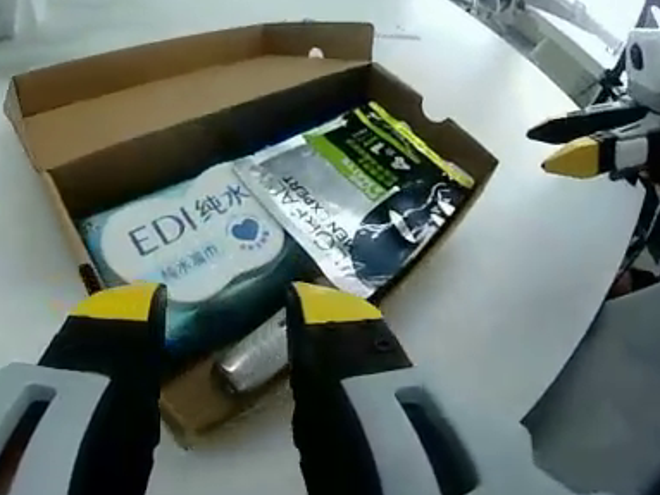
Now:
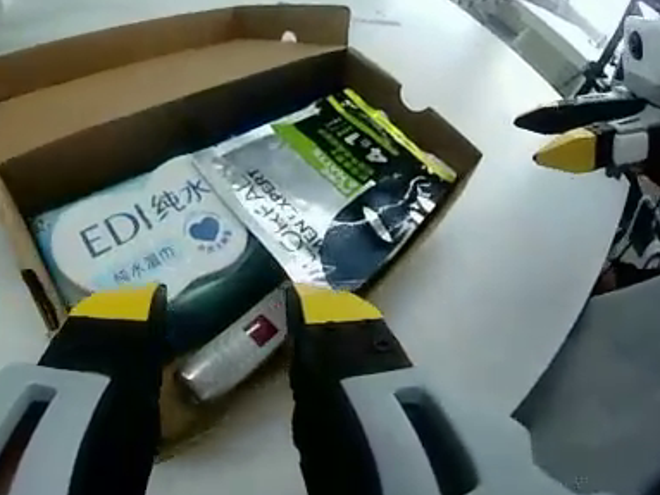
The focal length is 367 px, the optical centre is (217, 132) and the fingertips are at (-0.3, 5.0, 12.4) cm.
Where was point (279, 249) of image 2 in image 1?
[313, 247]
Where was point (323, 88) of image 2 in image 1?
[349, 101]
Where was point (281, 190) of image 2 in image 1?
[314, 195]
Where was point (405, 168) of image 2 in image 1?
[427, 175]
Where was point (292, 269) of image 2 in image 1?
[325, 266]
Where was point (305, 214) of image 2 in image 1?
[337, 217]
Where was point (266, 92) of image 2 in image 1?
[297, 105]
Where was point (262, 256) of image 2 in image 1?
[298, 254]
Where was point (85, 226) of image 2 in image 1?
[133, 227]
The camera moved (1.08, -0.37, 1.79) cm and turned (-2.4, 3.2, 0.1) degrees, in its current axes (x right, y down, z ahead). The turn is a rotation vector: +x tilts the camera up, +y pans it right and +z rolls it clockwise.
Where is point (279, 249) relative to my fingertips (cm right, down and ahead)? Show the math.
Match in image 1: (313, 247)
Lens distortion: too large to triangulate
Depth by eye ≈ 17.8 cm
Right of the camera ≈ 3.2 cm
Down from the camera ≈ 6.0 cm
From the fingertips = (right, down, depth) - fingertips = (3.2, 6.0, 17.8) - (-0.3, 5.0, 12.4) = (3.5, 1.0, 5.4) cm
Between the fingers? no
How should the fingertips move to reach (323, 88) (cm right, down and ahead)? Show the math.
Match in image 1: (349, 101)
Lens distortion: small
Without the rotation = (349, 101) rotated by (2.4, -3.2, -0.1) degrees = (327, 86)
Shift in x = 327 - 323 = 4 px, too small to triangulate
Depth by eye ≈ 30.4 cm
Right of the camera ≈ 9.1 cm
Down from the camera ≈ -3.7 cm
From the fingertips = (right, down, depth) - fingertips = (9.1, -3.7, 30.4) - (-0.3, 5.0, 12.4) = (9.4, -8.7, 18.0) cm
Between the fingers? no
